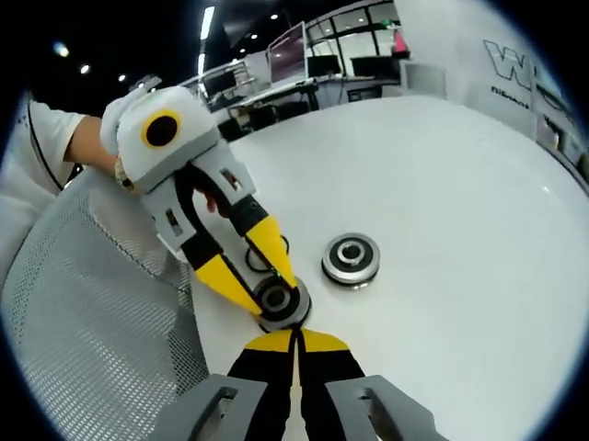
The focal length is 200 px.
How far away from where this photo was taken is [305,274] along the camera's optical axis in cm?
15.5

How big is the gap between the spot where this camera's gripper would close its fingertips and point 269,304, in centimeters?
2.7

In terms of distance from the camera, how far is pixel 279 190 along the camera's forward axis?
0.250 metres

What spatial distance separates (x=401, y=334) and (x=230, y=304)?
0.441 feet

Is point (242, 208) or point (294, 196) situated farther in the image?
point (294, 196)

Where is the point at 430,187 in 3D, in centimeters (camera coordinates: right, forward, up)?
(15.8, 18.7, 5.5)

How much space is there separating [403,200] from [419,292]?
10.6 centimetres

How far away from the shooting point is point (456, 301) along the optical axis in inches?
3.97

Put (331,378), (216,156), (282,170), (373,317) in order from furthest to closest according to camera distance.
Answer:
1. (282,170)
2. (216,156)
3. (373,317)
4. (331,378)

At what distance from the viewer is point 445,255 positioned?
0.128 meters

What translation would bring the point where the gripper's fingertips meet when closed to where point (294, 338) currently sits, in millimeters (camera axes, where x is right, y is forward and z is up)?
(-5, -33, 6)

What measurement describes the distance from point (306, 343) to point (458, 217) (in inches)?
7.42

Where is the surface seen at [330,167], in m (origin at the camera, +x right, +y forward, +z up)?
(0.048, 0.261, 0.094)

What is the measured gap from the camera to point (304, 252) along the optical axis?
0.560 feet

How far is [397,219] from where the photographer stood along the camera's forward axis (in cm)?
16.9

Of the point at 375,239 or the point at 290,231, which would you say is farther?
the point at 290,231

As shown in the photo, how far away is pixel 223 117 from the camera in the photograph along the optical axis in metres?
2.839

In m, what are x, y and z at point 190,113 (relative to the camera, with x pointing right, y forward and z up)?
(-0.072, 0.100, 0.083)

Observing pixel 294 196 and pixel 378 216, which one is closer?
pixel 378 216

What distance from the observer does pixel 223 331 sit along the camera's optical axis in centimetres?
13.5

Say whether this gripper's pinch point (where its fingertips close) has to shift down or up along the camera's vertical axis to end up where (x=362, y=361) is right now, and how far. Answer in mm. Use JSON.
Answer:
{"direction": "down", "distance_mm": 19}

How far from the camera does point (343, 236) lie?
0.483ft

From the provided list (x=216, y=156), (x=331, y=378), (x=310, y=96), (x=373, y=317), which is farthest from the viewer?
(x=310, y=96)

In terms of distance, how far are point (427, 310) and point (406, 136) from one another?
1.083 ft

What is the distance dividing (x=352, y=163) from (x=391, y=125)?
0.221 m

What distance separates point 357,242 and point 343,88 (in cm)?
210.9

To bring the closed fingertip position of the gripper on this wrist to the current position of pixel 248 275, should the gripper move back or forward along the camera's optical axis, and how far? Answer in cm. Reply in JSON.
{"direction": "forward", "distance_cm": 4.3}
